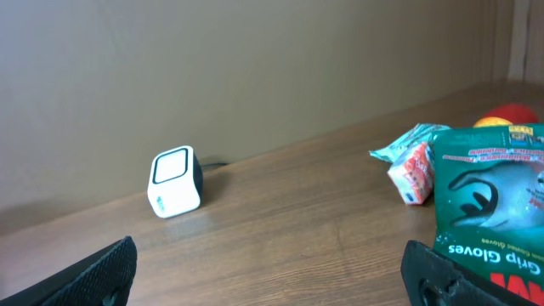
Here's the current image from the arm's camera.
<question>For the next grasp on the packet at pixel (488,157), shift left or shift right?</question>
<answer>Right.</answer>
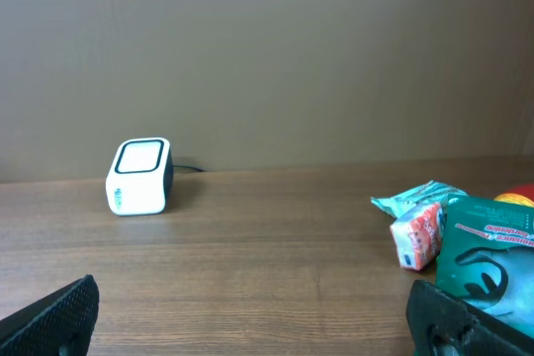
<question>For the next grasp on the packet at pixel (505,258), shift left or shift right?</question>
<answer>Right.</answer>
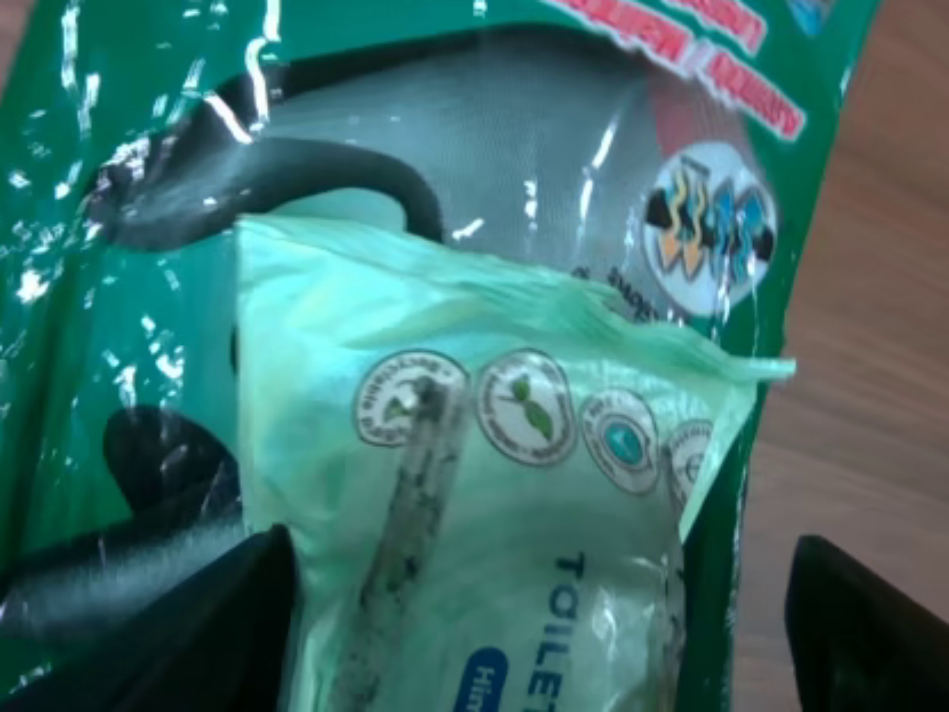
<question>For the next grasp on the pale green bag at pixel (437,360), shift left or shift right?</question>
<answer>Left.</answer>
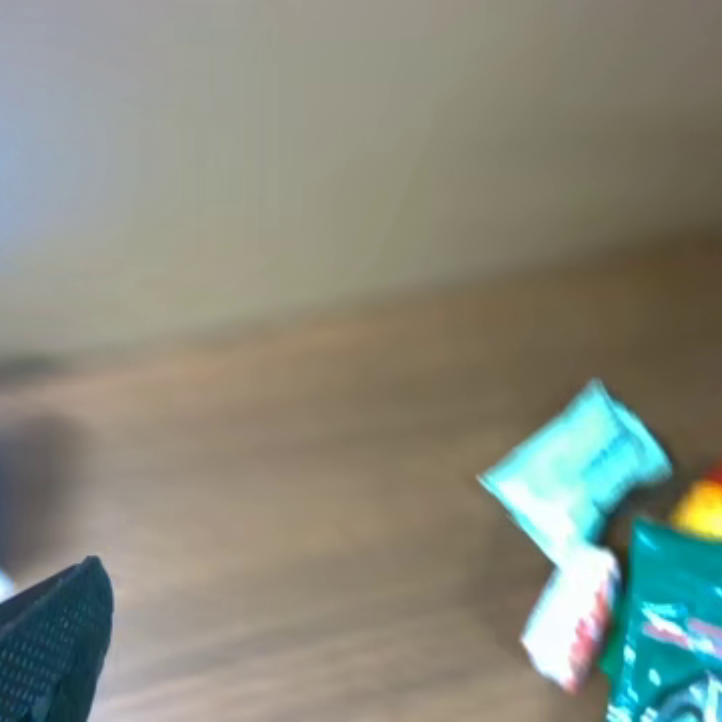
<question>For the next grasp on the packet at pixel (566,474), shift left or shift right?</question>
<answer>Right.</answer>
